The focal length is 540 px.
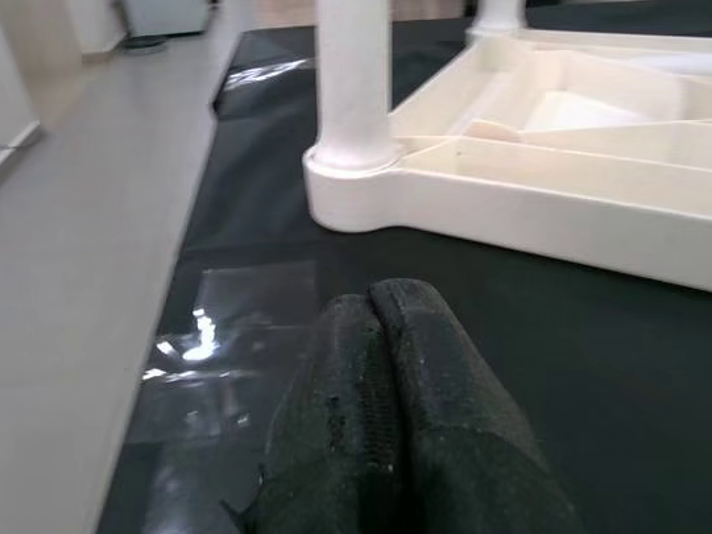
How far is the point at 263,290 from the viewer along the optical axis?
0.837 feet

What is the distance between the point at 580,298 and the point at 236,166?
0.235 metres

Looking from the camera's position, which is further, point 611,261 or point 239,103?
point 239,103

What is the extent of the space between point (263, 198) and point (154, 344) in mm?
124

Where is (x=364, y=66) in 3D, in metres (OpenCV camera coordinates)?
(0.004, -0.099, 0.262)

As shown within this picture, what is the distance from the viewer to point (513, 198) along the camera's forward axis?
0.261 metres

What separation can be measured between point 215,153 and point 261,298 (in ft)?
0.588

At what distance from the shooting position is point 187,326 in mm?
240

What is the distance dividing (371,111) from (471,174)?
2.78 inches

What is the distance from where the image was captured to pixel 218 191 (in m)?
0.337

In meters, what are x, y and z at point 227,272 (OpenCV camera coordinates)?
(-0.065, 0.003, 0.268)

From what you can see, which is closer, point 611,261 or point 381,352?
point 381,352

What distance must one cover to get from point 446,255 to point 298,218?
0.088 meters

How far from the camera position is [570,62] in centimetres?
44.4

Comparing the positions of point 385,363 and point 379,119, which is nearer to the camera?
point 385,363

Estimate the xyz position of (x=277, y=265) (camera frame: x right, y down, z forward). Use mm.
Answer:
(-40, -1, 270)

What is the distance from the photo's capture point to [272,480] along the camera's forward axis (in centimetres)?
6.2

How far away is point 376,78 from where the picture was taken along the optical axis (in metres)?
0.269

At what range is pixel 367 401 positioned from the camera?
0.065m

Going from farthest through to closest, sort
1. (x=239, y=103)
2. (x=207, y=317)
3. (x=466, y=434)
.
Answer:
(x=239, y=103) → (x=207, y=317) → (x=466, y=434)

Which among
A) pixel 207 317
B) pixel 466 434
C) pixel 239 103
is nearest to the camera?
pixel 466 434

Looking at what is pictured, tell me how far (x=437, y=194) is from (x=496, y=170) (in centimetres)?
4.5

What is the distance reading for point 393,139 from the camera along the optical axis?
0.296 m
